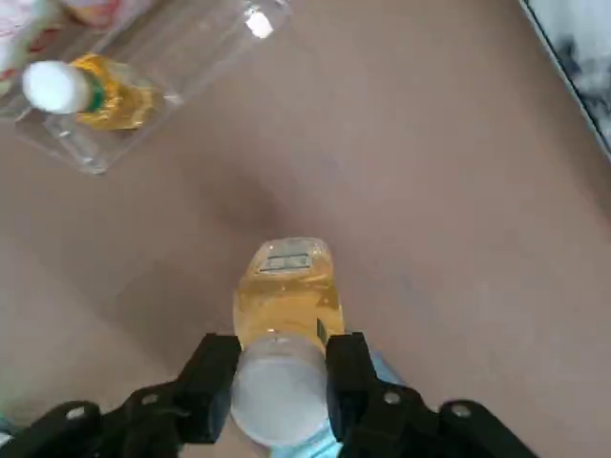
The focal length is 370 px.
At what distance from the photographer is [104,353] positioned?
54.4 centimetres

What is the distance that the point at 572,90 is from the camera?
45.6 centimetres

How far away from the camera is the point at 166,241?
50.3cm

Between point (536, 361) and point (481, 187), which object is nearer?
point (481, 187)

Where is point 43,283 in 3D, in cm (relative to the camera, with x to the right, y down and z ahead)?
(-37.0, 7.1, 51.1)

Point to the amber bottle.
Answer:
[286,301]

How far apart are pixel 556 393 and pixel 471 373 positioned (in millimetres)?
154

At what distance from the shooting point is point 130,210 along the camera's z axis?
48.9 centimetres

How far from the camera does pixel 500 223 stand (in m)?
0.515

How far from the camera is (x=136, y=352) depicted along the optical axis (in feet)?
1.792

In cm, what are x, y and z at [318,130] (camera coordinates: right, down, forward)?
(1.3, -13.1, 47.2)

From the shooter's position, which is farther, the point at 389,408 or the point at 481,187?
the point at 481,187

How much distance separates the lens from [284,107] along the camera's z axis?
462 mm

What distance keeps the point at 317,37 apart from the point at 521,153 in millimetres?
306

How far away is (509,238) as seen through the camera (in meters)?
0.521

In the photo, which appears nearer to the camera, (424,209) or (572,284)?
(424,209)

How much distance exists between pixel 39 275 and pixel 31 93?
0.308 metres

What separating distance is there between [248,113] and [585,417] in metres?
0.724
